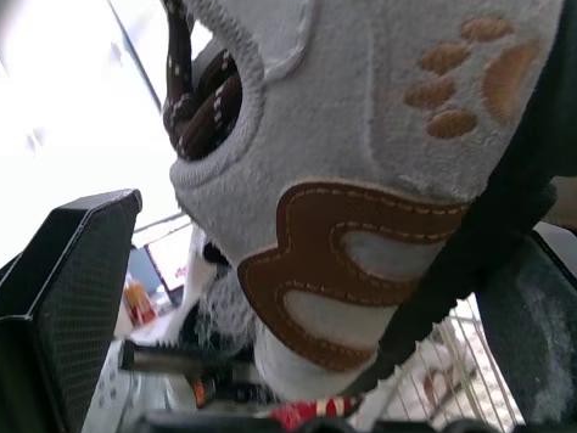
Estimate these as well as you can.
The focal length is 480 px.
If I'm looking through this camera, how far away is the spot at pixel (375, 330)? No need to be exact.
About 96 millimetres from the camera.
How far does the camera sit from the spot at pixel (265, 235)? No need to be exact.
83 millimetres.
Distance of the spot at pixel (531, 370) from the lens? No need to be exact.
Close to 79 millimetres.
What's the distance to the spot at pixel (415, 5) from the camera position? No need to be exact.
Approximately 62 millimetres.
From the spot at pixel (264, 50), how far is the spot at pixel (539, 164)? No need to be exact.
I'd say 48 millimetres.
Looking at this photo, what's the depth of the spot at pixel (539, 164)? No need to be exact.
Somewhere near 79 millimetres.
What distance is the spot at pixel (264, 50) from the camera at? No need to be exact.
Approximately 69 millimetres.
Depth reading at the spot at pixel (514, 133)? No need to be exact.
Somewhere near 73 millimetres.
